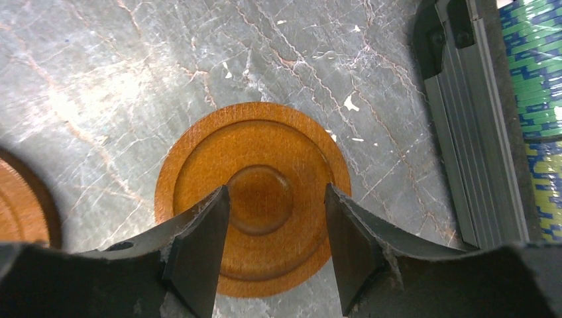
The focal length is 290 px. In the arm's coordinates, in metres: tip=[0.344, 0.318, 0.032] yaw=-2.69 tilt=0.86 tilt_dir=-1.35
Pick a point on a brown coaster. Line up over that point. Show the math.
Brown coaster: pixel (256, 148)
Spot straight below the gripper: (269, 187)
Error right in the picture ≈ -0.008 m
Error up in the picture ≈ 0.023 m
Picture right, in the arm's axes = (cos(yaw), sin(yaw)) = (cos(-2.69), sin(-2.69)) = (-0.900, -0.436)
Picture up, in the arm's axes = (-sin(yaw), cos(yaw)) = (0.436, -0.900)
Move = error right · picture right + error up · picture up = -0.008 · (-0.900, -0.436) + 0.023 · (0.436, -0.900) = (0.017, -0.017) m
New position = tip + move = (0.344, 0.318) + (0.017, -0.017) = (0.361, 0.301) m
Distance to move = √(0.017² + (-0.017)²) = 0.024 m
Already lined up (within 0.02 m)? 0.024 ≥ 0.02, so no
